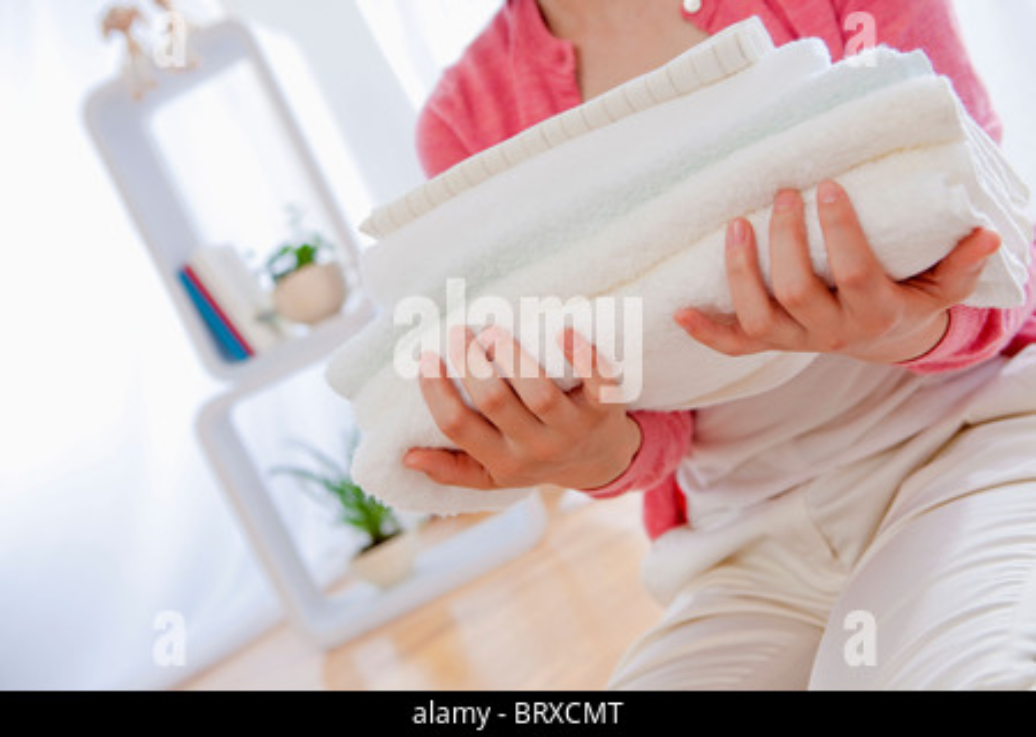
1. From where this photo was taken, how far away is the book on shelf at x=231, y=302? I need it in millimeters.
2506 millimeters or so.
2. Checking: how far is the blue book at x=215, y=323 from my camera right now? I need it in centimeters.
I'd estimate 251.7 centimeters.
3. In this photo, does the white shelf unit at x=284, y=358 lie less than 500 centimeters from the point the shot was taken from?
yes
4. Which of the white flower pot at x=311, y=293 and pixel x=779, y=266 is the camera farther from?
The white flower pot at x=311, y=293 is the more distant one.
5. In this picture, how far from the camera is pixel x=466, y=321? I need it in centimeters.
Somewhere near 142.1 centimeters.
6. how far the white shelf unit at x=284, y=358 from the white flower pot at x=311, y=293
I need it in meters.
About 0.117 meters.
